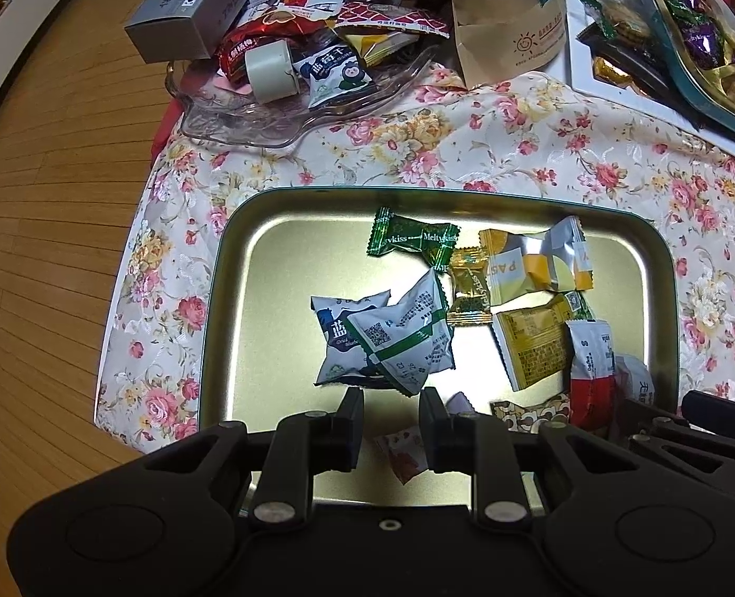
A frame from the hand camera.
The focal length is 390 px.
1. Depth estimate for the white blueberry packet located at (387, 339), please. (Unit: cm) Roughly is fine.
The depth is 22 cm.
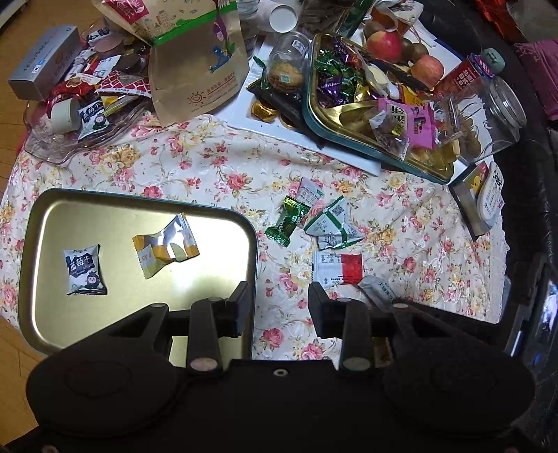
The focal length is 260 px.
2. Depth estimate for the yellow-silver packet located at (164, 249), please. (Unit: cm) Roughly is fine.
The depth is 27 cm.
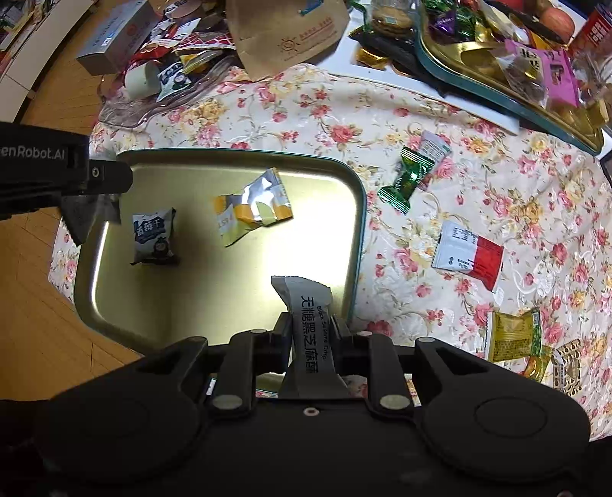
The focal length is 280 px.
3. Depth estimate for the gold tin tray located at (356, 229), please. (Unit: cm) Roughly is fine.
The depth is 26 cm.
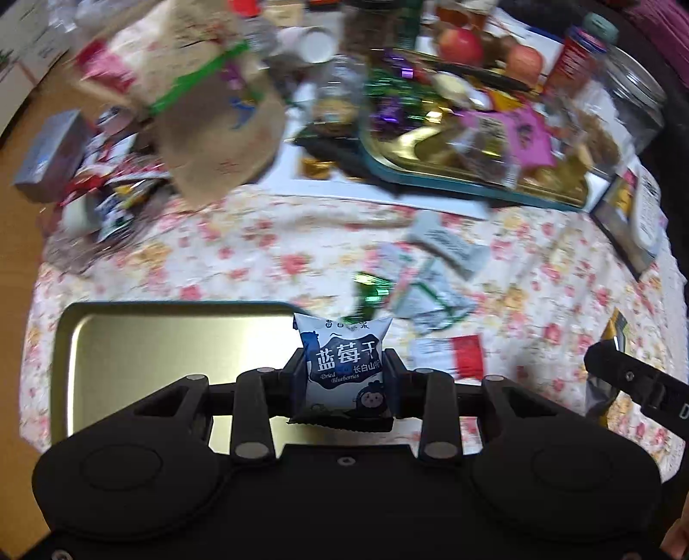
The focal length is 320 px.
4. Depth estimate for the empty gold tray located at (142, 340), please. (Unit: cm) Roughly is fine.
The depth is 28 cm.
